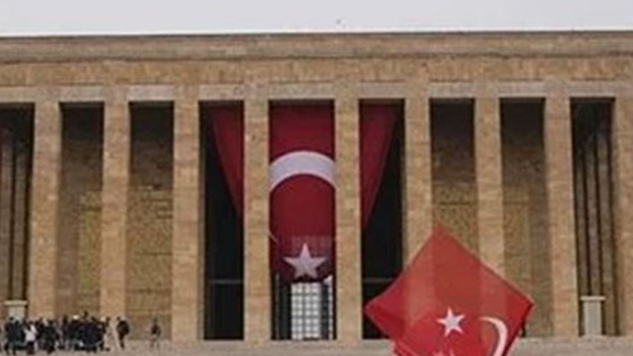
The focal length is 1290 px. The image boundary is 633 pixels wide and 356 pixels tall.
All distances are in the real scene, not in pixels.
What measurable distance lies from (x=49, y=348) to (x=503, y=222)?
14381mm

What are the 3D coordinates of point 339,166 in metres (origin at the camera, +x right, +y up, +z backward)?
(0.65, 0.33, -37.21)

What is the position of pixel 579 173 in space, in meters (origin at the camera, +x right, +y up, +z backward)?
(8.66, 0.14, -42.40)

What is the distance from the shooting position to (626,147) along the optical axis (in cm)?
3682

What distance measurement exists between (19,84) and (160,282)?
730 cm

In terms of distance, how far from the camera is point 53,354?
98.5ft

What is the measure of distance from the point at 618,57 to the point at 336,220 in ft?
30.9

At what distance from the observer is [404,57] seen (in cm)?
3753

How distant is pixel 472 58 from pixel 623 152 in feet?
16.7

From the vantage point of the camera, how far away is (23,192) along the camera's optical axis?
4139cm

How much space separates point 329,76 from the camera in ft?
123

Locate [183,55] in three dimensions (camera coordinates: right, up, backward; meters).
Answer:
(-3.86, 3.53, -37.57)

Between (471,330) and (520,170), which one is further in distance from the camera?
(520,170)

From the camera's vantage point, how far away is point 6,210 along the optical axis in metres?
39.9

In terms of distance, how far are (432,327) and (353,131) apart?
1185 inches

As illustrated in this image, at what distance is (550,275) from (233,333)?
35.7 ft

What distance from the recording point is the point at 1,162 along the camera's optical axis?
40.0m

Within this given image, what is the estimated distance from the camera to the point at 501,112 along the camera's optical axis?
39.9 metres

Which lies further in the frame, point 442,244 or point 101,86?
point 101,86

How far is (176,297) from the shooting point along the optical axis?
3643 centimetres

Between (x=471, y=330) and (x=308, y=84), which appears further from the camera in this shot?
(x=308, y=84)
